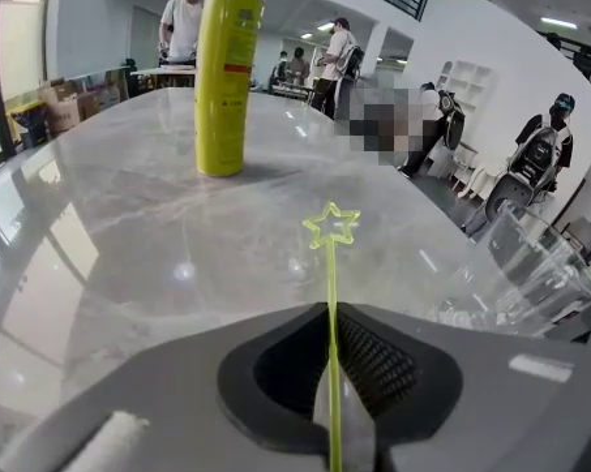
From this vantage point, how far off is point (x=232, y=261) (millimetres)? Around 148 millimetres.
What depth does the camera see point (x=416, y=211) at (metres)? Around 0.24 metres.
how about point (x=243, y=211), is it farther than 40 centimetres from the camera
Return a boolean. False
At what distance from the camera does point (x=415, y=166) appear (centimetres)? Around 215 centimetres.
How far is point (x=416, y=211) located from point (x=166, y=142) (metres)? Around 0.39 metres.
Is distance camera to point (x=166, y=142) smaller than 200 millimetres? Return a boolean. False
